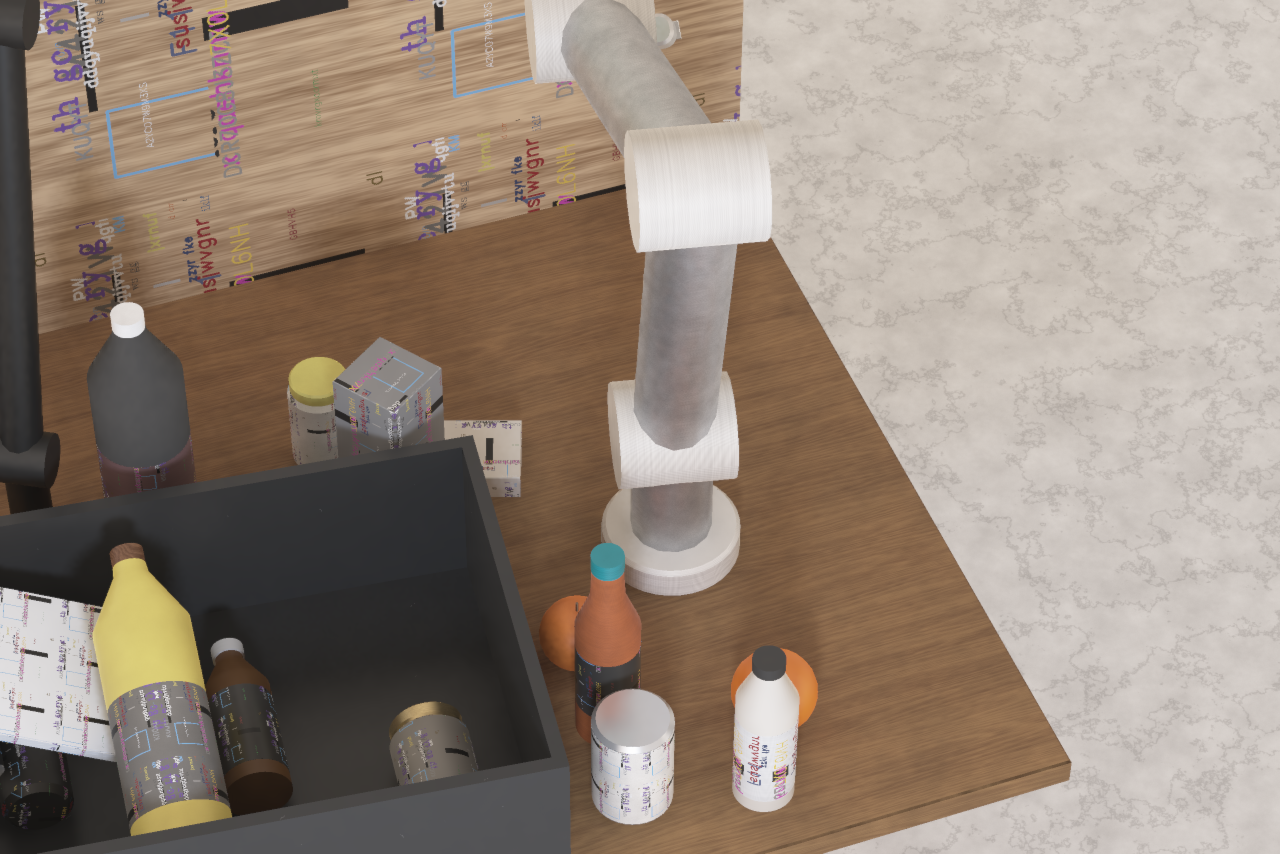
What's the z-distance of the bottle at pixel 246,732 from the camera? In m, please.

About 3.31 m

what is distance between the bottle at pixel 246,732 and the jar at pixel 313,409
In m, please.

About 0.38 m

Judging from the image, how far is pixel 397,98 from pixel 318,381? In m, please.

About 0.33 m

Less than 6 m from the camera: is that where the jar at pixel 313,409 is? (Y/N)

Y

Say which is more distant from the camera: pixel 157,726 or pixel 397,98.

Pixel 397,98

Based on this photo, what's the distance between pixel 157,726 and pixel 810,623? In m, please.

About 0.65 m

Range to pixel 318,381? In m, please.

About 3.55 m

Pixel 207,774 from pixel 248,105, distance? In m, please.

About 0.76 m

